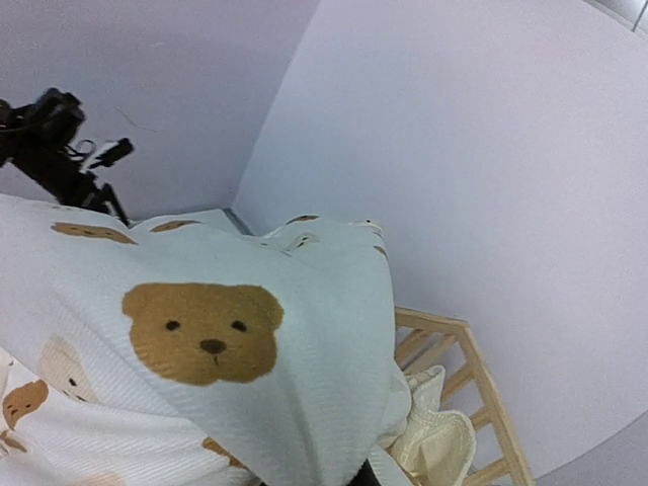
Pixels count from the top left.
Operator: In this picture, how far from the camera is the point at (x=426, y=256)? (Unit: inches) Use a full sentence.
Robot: The point at (x=426, y=256) appears at a camera distance of 27.2 in.
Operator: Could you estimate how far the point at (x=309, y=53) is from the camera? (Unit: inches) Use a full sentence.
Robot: From the viewpoint of this photo, the point at (x=309, y=53) is 30.0 in away.
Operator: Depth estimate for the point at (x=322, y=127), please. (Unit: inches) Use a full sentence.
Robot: Along the camera's viewing axis, the point at (x=322, y=127) is 31.0 in out.
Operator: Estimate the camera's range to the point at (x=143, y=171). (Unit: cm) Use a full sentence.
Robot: Measured from the camera, the point at (x=143, y=171) is 75.2 cm away.
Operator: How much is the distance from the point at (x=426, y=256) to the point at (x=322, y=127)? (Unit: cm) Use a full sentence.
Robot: The point at (x=426, y=256) and the point at (x=322, y=127) sit about 38.2 cm from each other.
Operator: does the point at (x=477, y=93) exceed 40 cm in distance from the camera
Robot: yes
